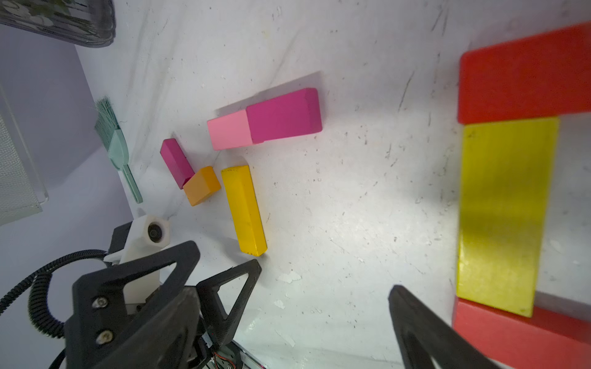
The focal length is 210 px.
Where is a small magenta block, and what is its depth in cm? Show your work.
Location: (176, 163)
Opposite edges: (164, 139), (187, 181)
Size in the image = sqrt((187 - 164)**2 + (181 - 139)**2) = 48 px
Real size ~ 6.2 cm
Depth = focal length * real size / size in the image = 210 * 6.2 / 48 = 27.1 cm
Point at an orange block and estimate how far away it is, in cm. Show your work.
Location: (202, 185)
Opposite edges: (194, 175), (209, 197)
Size in the image = sqrt((209 - 194)**2 + (197 - 175)**2) = 27 px
Real size ~ 3.2 cm
Depth = focal length * real size / size in the image = 210 * 3.2 / 27 = 24.9 cm
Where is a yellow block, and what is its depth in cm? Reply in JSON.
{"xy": [502, 214], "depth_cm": 9.7}
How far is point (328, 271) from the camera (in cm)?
18.7
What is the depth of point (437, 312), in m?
0.140
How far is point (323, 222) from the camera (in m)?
0.176
